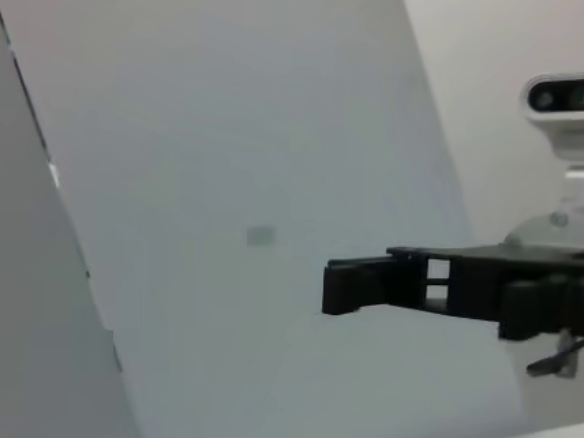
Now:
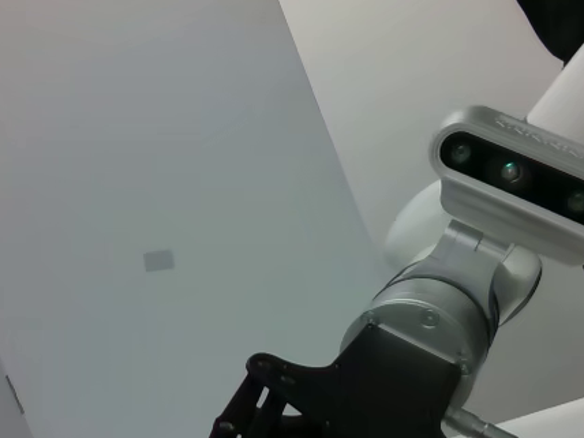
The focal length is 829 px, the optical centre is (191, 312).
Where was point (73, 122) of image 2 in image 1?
[189, 100]
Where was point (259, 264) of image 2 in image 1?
[358, 247]
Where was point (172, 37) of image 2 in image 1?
[291, 22]
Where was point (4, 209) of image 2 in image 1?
[119, 179]
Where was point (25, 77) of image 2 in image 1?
[148, 55]
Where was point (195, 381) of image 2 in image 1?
[285, 356]
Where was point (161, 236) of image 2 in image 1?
[264, 214]
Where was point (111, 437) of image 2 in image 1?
[200, 402]
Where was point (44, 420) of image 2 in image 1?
[140, 380]
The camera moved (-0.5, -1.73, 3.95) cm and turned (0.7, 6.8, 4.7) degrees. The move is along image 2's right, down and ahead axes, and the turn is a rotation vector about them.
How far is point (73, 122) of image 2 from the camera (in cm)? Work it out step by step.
In image 1: (189, 100)
Lens distortion: small
Without the rotation = (189, 100) rotated by (-0.7, -6.8, -4.7) degrees = (73, 114)
Disparity in y = 114 - 122 = -8 px, too small to triangulate
Estimated depth ≈ 82.6 cm
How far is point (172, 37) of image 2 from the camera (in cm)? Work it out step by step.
In image 1: (291, 22)
Lens distortion: small
Without the rotation = (291, 22) rotated by (-0.7, -6.8, -4.7) degrees = (169, 32)
Disparity in y = 32 - 37 = -5 px, too small to triangulate
Estimated depth ≈ 79.8 cm
